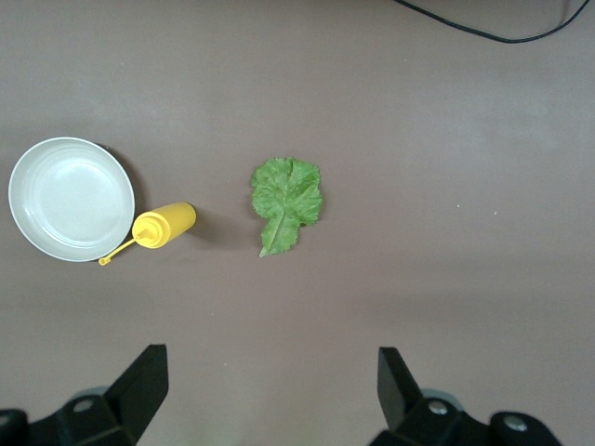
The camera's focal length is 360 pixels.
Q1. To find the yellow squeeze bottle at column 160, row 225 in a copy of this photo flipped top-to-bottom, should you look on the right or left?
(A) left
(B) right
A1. A

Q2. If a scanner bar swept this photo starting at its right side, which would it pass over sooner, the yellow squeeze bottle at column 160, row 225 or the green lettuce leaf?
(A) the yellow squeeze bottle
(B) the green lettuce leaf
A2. B

